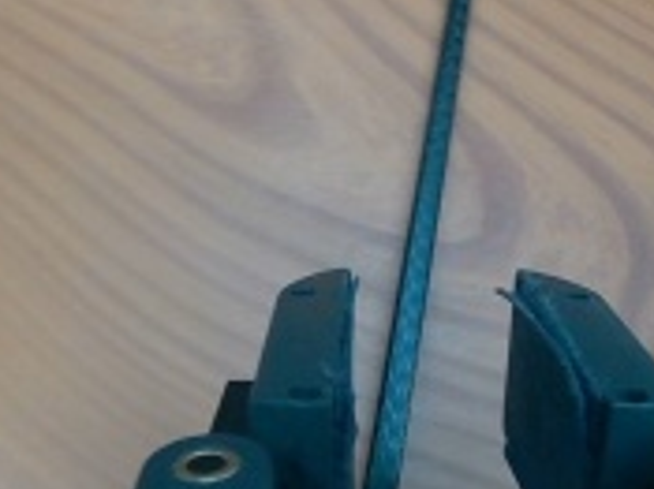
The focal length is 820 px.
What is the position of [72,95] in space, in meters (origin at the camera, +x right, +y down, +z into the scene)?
(-0.051, -0.030, 0.168)

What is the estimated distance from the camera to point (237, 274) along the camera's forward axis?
0.497 ft

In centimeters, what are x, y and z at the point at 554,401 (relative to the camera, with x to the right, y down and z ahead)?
(2.4, 1.6, 8.2)

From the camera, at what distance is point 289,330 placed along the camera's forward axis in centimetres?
8.6

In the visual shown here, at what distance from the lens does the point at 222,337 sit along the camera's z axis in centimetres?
14.5

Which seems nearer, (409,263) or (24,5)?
(409,263)

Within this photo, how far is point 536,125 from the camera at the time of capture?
0.171m

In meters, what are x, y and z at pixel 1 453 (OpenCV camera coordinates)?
(-0.053, 0.035, 0.133)

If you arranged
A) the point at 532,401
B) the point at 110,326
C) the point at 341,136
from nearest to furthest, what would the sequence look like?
1. the point at 532,401
2. the point at 110,326
3. the point at 341,136

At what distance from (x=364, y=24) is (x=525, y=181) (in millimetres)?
50

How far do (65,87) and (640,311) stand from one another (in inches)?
4.80

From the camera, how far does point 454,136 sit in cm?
16.9

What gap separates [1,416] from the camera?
5.38 inches

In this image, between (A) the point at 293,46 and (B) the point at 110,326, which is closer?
(B) the point at 110,326

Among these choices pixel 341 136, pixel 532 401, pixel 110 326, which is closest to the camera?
pixel 532 401

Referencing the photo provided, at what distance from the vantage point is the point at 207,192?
159 millimetres

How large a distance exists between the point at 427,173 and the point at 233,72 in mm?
46

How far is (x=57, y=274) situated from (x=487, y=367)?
80mm

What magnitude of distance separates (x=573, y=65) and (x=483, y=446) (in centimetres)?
8.9

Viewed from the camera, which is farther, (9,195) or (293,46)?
(293,46)

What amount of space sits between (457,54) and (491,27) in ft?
0.039

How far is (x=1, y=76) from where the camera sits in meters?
0.169

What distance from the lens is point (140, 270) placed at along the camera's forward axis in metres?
0.151
